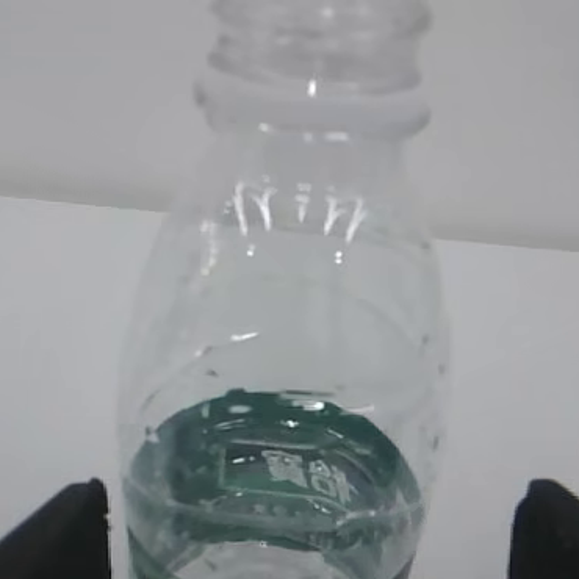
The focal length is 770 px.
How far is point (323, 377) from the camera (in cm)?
31.1
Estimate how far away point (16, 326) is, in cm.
32.3
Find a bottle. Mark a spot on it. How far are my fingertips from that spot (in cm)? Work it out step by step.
Where the fingertips would meet: at (307, 508), depth ~ 12.1 cm
Bottle: at (285, 366), depth ~ 31.5 cm
Forward = object depth - fingertip depth = 31.5 - 12.1 = 19.4 cm
Right of the fingertips ~ -1.1 cm
Down from the fingertips ~ -1.7 cm
Total distance = sqrt(forward**2 + right**2 + down**2) = sqrt(19.4**2 + (-1.1)**2 + (-1.7)**2) = 19.5 cm
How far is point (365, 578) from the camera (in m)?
0.13
